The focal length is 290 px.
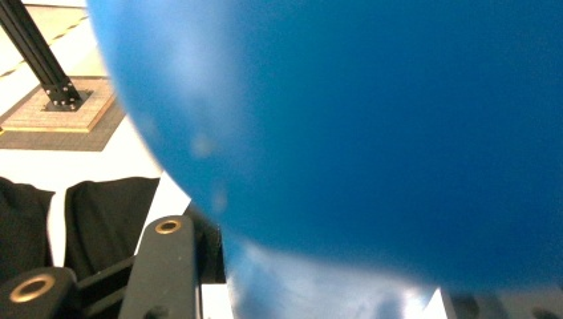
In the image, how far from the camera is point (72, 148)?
1267 mm

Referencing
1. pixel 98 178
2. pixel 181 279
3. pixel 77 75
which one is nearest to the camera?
pixel 181 279

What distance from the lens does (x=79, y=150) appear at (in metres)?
1.258

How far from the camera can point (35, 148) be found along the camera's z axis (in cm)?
126.5

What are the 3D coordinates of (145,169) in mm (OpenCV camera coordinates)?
(-553, 42, 1174)

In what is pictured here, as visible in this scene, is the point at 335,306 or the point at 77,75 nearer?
the point at 335,306

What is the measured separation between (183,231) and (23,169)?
1.506m

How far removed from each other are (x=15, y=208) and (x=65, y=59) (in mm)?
2144

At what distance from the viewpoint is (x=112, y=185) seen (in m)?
0.366

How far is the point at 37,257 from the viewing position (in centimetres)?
27.5

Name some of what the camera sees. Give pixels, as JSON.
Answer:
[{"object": "bottle", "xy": [345, 133]}]

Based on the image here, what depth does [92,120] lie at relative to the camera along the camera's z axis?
1.390 metres

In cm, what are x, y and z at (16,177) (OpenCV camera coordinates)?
(-105.4, 7.3, 114.3)

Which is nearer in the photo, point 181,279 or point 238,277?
point 181,279

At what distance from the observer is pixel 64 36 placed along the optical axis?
223.5 centimetres

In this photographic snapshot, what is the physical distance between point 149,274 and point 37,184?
4.614ft

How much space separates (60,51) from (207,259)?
260.8 centimetres

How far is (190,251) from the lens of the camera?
69 mm
